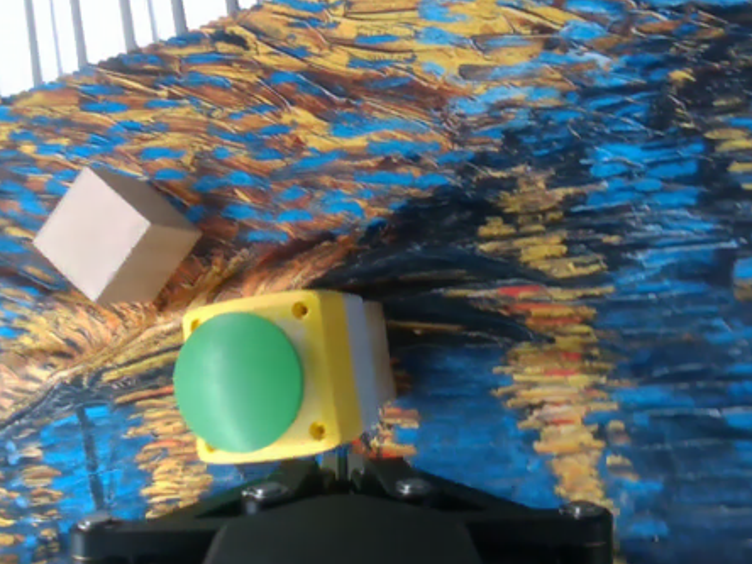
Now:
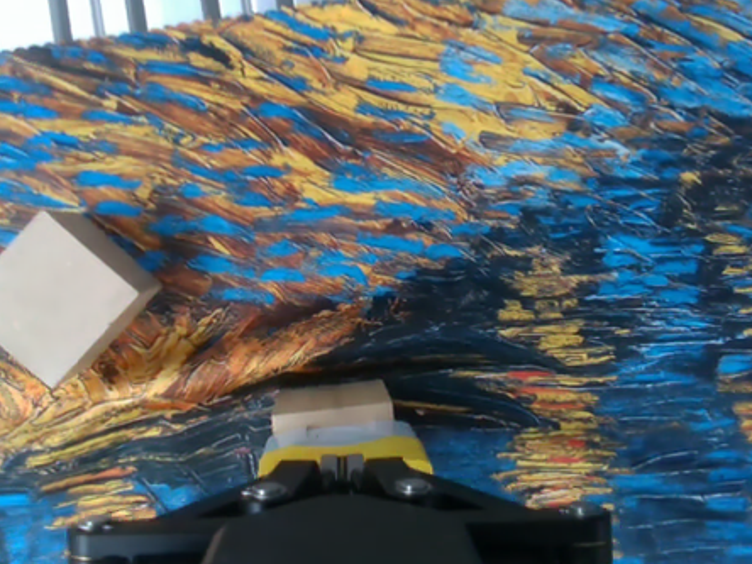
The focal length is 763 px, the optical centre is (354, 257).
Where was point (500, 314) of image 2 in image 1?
[480, 230]
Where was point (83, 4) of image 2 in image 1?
[145, 22]
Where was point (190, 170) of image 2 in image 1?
[220, 136]
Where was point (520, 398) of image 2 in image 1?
[514, 315]
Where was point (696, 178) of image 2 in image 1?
[689, 75]
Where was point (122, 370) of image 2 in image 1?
[170, 302]
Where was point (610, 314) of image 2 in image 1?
[597, 222]
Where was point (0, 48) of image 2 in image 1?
[89, 63]
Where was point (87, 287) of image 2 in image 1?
[115, 219]
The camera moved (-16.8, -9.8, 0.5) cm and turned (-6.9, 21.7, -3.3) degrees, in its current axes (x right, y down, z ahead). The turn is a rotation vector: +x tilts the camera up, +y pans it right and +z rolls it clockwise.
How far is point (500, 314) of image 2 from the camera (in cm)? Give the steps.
In image 1: (480, 230)
Lens distortion: small
Corrected for the turn = (480, 230) rotated by (6.9, -21.7, 3.3) degrees = (191, 134)
Parallax in x = 191 − 500 = -309 px
Pixels from centre = 191 − 354 = -163 px
Depth = (focal length × move right − pixels from centre × move ahead) ÷ parallax = (763 × (-16.8) − (-163) × 0.5) ÷ (-309) = (-12818.4 − (-81.5)) ÷ (-309) = -12736.9 ÷ (-309) = 41.2 cm
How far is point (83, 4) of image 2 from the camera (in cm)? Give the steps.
In image 1: (145, 22)
Lens distortion: small
Corrected for the turn = (145, 22) rotated by (6.9, -21.7, 3.3) degrees = (-223, -172)
Parallax in x = -223 − 83 = -306 px
Pixels from centre = -223 − 354 = -577 px
Depth = (focal length × move right − pixels from centre × move ahead) ÷ parallax = (763 × (-16.8) − (-577) × 0.5) ÷ (-306) = (-12818.4 − (-288.5)) ÷ (-306) = -12529.9 ÷ (-306) = 40.9 cm
